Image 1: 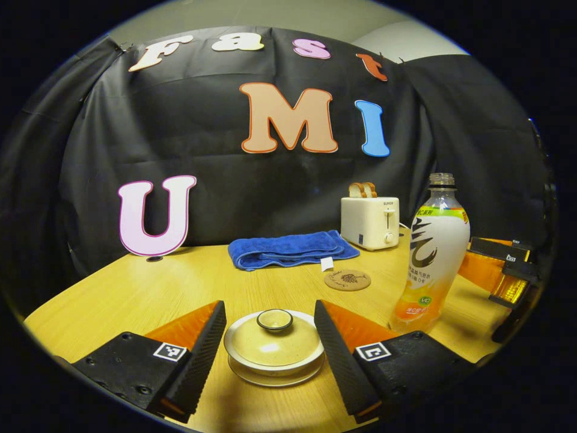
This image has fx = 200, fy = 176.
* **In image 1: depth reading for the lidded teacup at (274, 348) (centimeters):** 10.0
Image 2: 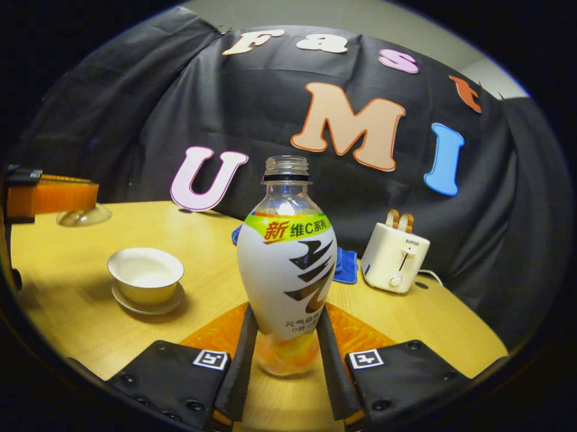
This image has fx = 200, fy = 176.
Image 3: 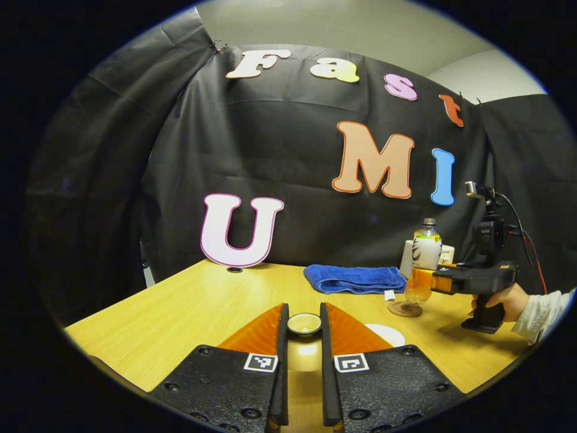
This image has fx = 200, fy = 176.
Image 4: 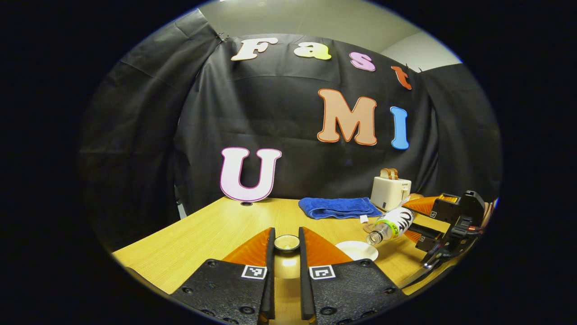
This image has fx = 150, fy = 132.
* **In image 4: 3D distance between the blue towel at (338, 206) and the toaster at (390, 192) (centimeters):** 22.1
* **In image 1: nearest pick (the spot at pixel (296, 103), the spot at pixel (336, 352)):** spot at pixel (336, 352)
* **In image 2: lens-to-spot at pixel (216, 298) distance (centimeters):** 23.9
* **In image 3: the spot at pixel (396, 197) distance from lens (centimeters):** 61.3
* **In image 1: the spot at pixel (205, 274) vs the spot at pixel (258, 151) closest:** spot at pixel (205, 274)
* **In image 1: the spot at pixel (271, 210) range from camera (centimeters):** 59.9
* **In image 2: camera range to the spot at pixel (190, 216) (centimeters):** 61.0
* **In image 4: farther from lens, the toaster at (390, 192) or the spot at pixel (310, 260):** toaster at (390, 192)
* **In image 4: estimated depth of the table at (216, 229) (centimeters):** 29.3
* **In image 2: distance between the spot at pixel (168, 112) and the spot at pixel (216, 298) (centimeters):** 89.0
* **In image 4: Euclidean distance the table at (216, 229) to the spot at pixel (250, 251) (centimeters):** 26.9
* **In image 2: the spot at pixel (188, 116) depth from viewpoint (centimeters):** 62.6
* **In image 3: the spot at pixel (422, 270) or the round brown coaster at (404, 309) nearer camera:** spot at pixel (422, 270)
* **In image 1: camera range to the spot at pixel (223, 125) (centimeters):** 51.8
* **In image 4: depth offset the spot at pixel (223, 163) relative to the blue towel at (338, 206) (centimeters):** 13.1
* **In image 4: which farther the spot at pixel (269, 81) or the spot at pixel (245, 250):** spot at pixel (269, 81)
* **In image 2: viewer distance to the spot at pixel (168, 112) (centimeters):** 62.0
